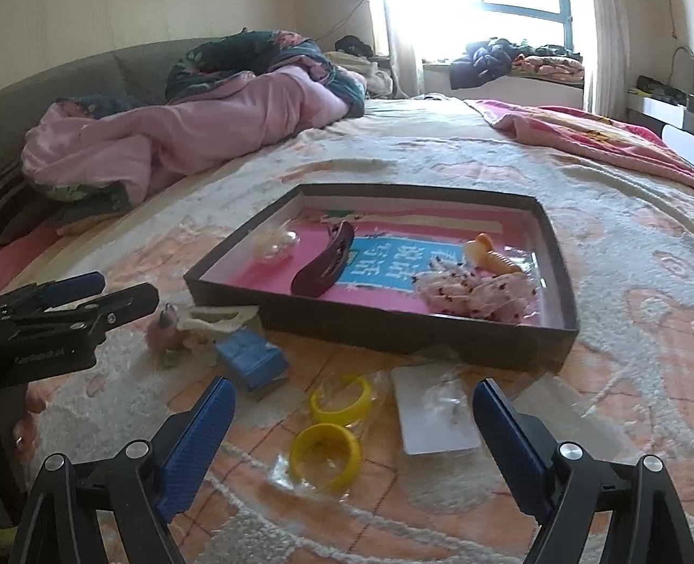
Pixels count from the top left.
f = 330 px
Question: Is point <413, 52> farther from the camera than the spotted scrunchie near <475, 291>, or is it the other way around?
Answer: point <413, 52>

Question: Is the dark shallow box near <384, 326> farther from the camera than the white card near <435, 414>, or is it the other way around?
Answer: the dark shallow box

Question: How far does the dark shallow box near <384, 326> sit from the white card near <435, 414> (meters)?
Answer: 0.066 meters

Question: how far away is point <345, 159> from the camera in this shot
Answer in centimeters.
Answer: 58.5 centimeters

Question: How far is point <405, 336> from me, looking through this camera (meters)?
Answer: 0.203 meters

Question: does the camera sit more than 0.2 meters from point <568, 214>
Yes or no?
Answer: yes

